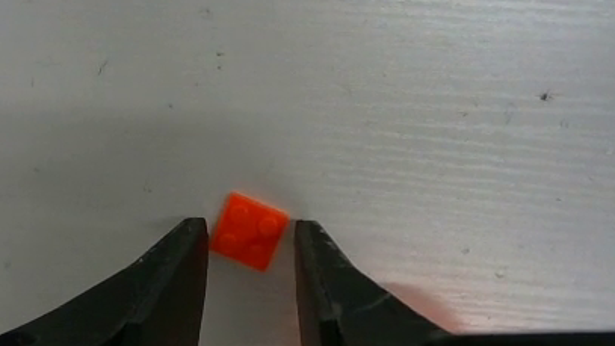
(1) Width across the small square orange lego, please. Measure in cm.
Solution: 1.6cm.
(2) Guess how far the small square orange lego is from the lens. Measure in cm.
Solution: 15.2cm.
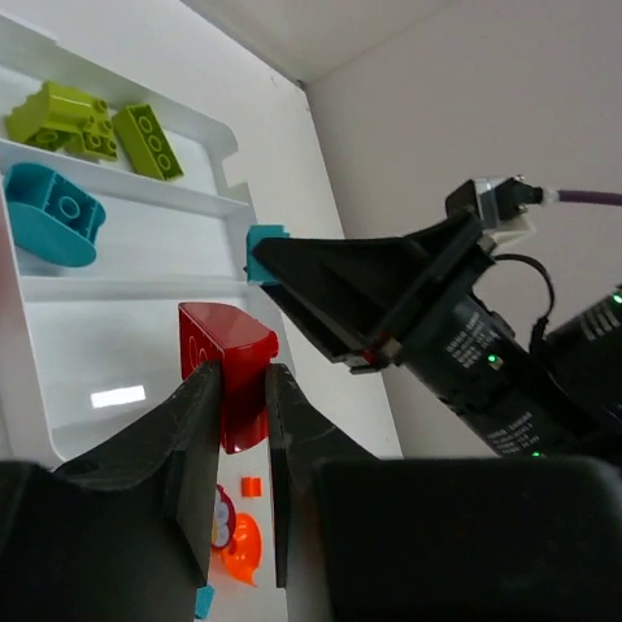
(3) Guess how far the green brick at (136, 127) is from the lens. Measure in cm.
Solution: 39.1cm.
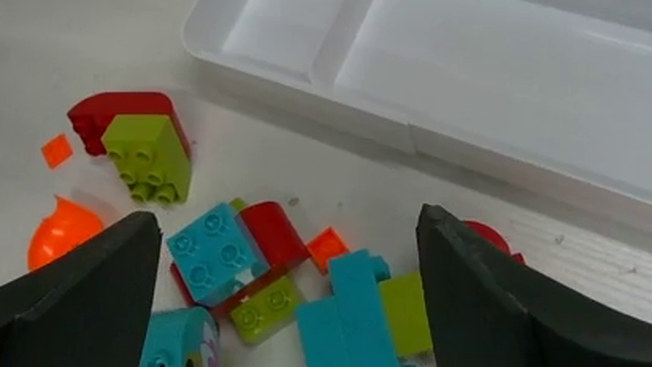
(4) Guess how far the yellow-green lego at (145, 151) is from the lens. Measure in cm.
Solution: 31.0cm.
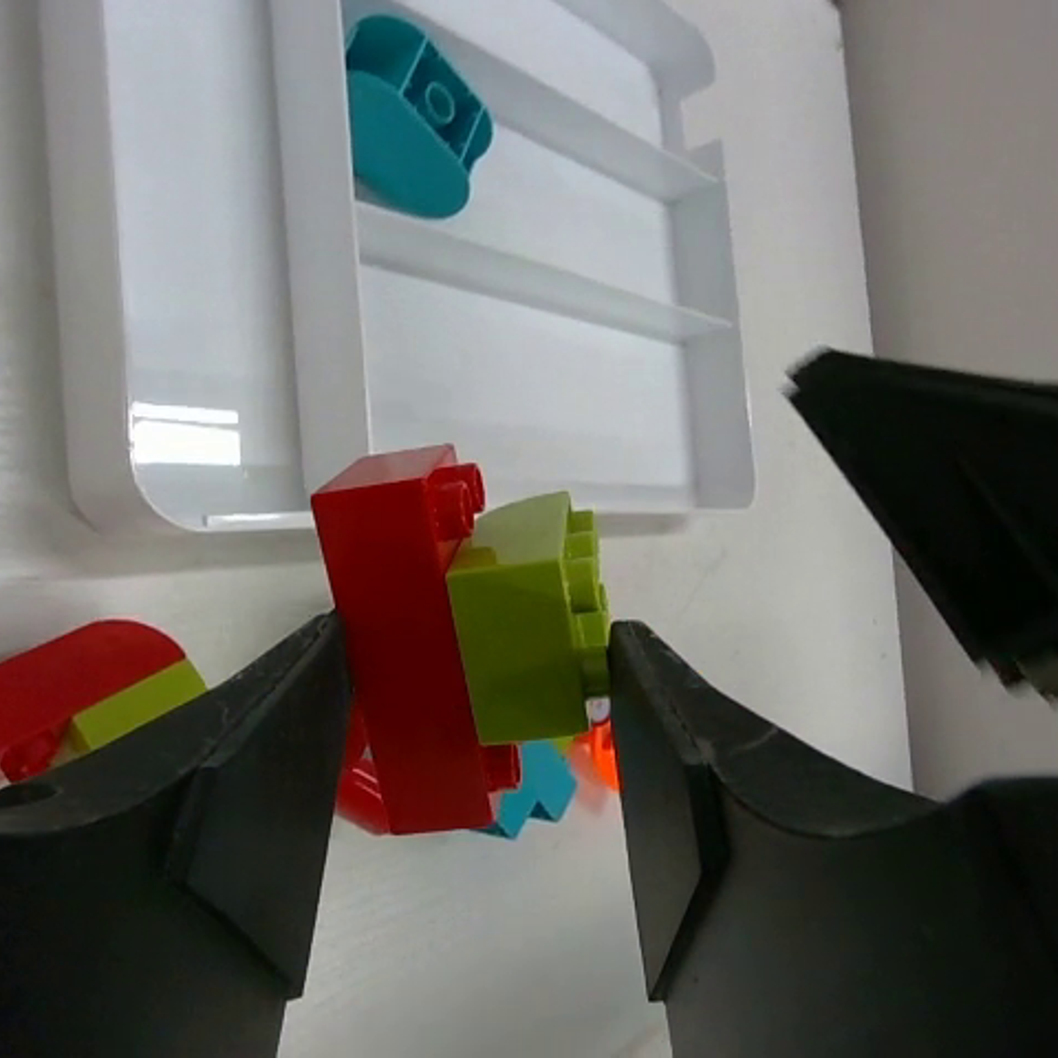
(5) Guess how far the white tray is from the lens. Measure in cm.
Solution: 28.7cm.
